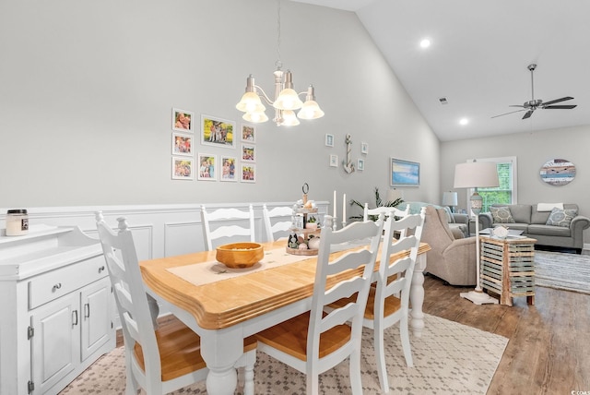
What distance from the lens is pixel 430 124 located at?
7.23 m

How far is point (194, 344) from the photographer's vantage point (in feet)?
4.08

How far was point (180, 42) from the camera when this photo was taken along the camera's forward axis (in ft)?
9.11

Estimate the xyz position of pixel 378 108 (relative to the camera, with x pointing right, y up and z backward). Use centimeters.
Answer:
(162, 173, -552)

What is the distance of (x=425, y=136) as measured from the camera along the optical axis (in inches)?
280

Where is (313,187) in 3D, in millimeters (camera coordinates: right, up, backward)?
(280, 143, -4211)

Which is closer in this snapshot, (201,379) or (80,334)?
(201,379)

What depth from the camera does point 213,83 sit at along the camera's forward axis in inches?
120

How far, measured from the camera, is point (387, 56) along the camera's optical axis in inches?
220

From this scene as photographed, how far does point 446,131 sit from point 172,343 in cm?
797

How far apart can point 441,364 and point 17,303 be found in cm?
242

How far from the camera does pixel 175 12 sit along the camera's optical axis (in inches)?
108

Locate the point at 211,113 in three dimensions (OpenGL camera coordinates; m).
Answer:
(-0.89, 0.90, -3.03)

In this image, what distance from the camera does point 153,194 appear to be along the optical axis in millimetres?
2627

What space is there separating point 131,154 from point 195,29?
146cm

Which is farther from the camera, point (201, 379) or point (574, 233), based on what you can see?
point (574, 233)

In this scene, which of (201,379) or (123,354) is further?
(123,354)

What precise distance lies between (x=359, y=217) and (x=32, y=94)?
4.25 m

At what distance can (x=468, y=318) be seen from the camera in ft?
8.50

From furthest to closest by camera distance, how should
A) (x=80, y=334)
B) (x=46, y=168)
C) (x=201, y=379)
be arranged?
(x=46, y=168) > (x=80, y=334) > (x=201, y=379)

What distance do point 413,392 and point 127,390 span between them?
1497 mm

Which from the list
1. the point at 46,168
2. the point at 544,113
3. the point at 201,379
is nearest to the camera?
the point at 201,379

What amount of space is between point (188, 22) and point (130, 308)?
9.22 ft
